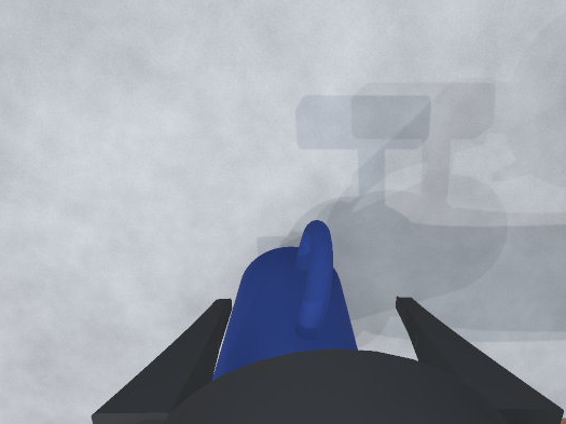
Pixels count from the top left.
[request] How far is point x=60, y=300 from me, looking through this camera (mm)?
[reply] 237 mm
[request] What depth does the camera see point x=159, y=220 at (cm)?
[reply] 22 cm
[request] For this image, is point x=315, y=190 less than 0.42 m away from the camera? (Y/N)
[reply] Y
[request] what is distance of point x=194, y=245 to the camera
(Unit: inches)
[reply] 9 in
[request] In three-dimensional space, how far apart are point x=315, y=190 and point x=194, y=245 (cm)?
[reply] 9 cm
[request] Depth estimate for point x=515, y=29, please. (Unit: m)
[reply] 0.18 m
